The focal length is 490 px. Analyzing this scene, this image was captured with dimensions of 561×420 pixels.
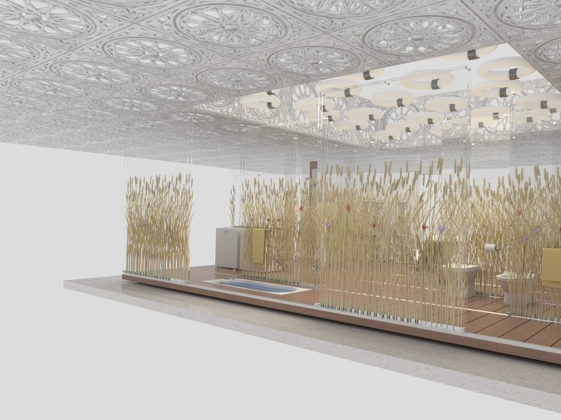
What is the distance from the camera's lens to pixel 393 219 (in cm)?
521

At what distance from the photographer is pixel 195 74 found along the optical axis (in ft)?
19.4

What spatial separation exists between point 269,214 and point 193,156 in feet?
23.4

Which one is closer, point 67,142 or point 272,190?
point 272,190

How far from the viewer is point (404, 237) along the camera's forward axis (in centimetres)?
512

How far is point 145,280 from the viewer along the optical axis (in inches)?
324

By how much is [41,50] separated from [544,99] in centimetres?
549

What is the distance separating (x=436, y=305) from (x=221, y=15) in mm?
3419

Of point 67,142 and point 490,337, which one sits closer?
point 490,337

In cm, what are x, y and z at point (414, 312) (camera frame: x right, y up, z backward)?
(139, -106, -503)

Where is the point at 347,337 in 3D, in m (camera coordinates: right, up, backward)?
(0.70, -1.34, -5.09)

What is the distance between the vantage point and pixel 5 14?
421 centimetres

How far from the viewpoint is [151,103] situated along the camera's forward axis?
757 centimetres

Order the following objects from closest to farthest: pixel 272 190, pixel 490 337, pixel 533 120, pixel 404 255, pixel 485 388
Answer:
pixel 485 388, pixel 490 337, pixel 404 255, pixel 533 120, pixel 272 190

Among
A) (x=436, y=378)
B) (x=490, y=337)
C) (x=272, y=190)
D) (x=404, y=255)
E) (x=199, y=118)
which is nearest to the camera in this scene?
(x=436, y=378)

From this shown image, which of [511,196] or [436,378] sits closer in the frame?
[436,378]

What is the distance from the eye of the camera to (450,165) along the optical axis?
4811 mm

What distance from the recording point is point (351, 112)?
5.58m

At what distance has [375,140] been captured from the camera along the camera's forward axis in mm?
5371

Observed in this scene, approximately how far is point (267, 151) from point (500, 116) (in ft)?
11.8

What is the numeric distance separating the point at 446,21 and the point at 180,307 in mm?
4659

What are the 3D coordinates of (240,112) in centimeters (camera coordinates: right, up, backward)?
(-71, 176, -873)

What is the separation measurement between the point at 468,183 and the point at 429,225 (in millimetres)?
556
